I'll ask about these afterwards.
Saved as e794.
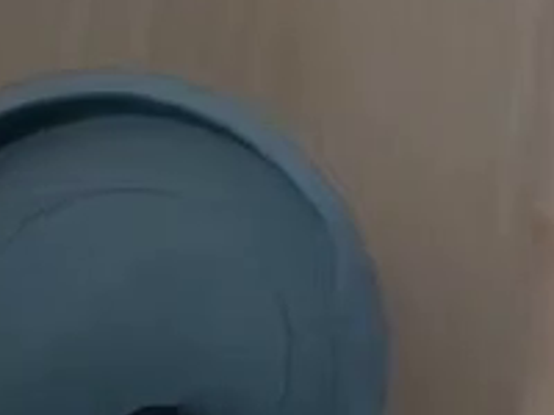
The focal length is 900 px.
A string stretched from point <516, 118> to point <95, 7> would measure 6.1 centimetres.
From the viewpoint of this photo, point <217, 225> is 11.2 centimetres away.
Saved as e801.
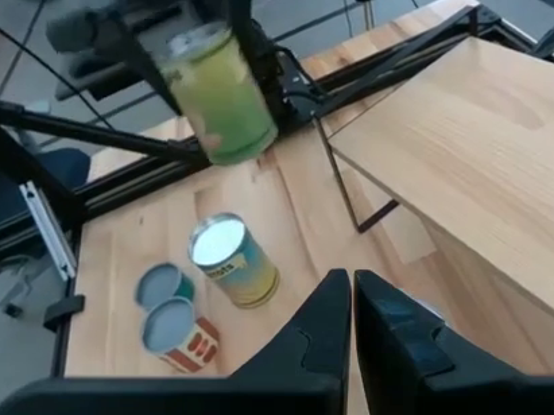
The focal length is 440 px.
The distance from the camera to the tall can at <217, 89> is 33.6 centimetres.
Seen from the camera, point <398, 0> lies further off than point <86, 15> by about 212.4 centimetres.
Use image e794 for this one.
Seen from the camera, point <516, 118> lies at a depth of 12.5 centimetres.
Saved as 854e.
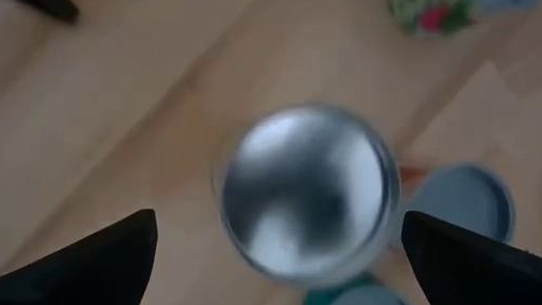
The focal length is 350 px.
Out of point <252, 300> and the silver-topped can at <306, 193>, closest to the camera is the silver-topped can at <306, 193>.
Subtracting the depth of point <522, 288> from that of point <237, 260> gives 15.8 centimetres.
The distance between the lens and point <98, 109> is 20.4 centimetres.
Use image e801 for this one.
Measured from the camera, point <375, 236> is 51.1 centimetres away.
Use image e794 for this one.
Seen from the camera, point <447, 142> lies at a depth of 12.6 centimetres.
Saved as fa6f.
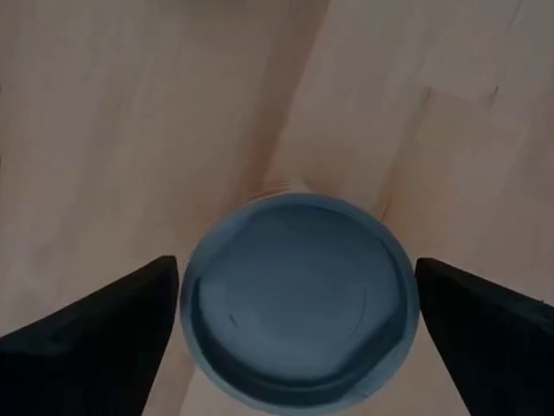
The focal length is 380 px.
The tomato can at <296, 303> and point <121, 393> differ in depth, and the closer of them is point <121, 393>.
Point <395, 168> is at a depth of 15.7 centimetres.
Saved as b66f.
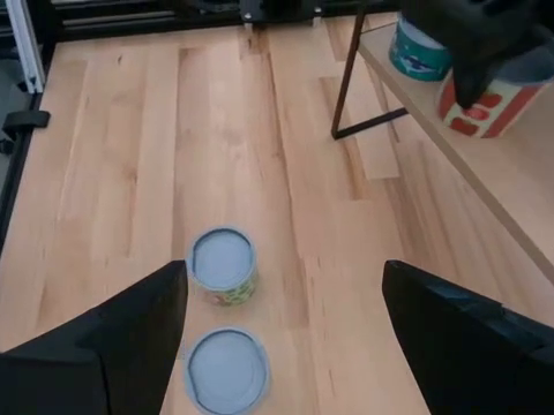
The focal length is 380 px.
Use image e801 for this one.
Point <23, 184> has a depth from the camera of 65.2 centimetres.
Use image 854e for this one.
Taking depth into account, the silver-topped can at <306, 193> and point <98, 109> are 14.5 centimetres apart.
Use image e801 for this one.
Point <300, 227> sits 56.2 centimetres from the camera.
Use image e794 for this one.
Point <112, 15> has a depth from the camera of 13.3 centimetres.
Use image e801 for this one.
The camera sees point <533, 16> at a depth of 197.3 centimetres.
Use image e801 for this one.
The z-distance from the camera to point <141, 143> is 65.7 centimetres.
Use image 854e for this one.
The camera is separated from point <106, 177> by 20.7 centimetres.
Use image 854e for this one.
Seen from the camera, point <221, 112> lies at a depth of 21.8 centimetres.
